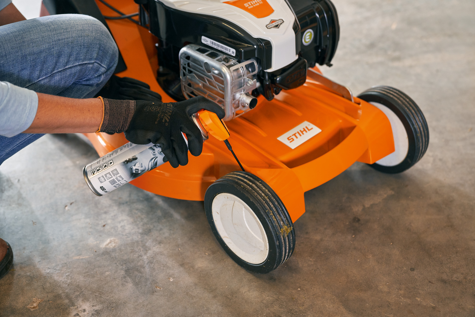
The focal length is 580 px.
<question>Before I pick it up, is the black work glove at (x=170, y=127) wider than 4 centimeters?</question>
<answer>Yes.</answer>
<question>Width across the aerosol spray can at (x=141, y=157), please. Answer in cm.</question>
<answer>5.3 centimeters.</answer>
<question>The aerosol spray can at (x=141, y=157) length, in cm?</question>
<answer>24.8 centimeters.</answer>
<question>How far is the knitted glove cuff at (x=116, y=115) from where the picture was taken, in cm?</question>
<answer>87.8 centimeters.</answer>
